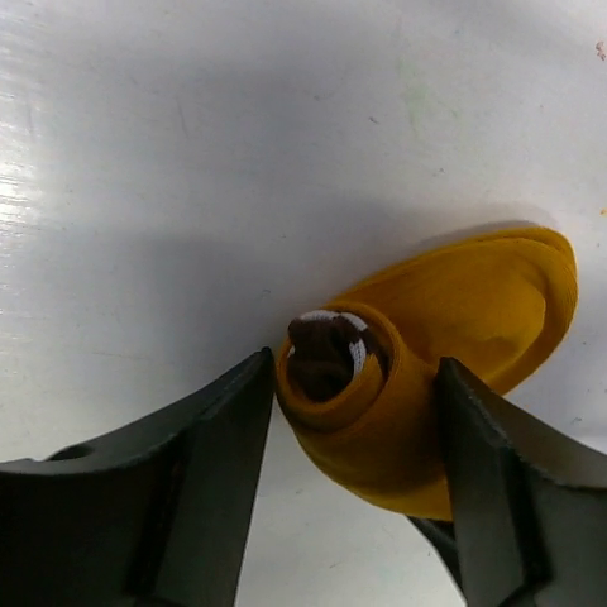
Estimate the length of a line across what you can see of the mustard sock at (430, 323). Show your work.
Physical size ≈ 8.9 cm
Edges: (334, 480), (486, 234)
Apparent size = √((486 − 334)² + (480 − 234)²) = 289 px
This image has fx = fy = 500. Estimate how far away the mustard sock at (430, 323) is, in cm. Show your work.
Depth = focal length × physical size / apparent size = 500 × 8.9 / 289 = 15.4 cm
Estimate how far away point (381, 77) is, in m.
0.126
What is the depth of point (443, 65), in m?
0.131
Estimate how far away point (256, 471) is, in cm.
12.9
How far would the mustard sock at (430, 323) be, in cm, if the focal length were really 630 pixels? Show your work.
Depth = focal length × physical size / apparent size = 630 × 8.9 / 289 = 19.4 cm
